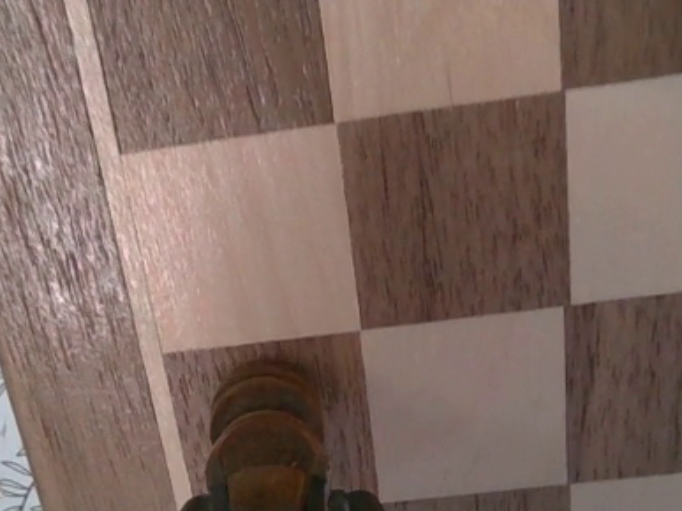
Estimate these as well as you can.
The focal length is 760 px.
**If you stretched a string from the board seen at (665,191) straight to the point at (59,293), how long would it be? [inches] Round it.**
3 in

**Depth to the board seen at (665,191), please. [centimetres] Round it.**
11 cm

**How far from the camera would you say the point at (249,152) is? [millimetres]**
103 mm

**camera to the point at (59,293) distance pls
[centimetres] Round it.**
11 cm

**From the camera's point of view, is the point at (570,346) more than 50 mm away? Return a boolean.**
True

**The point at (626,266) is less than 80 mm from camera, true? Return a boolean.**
False

